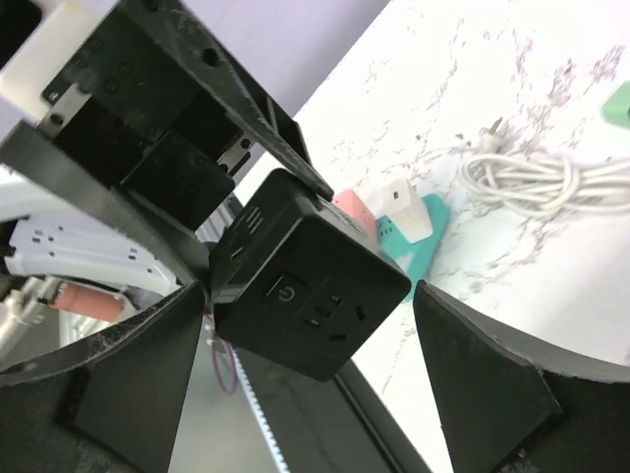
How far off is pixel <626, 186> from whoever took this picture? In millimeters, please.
384 millimeters.

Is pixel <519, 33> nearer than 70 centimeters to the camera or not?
Yes.

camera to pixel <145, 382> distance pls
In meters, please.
0.099 meters.

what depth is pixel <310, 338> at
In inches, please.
6.1 inches.

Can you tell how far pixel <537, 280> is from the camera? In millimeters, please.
401 millimeters.

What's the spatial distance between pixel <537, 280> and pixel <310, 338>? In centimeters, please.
33.8 centimeters.

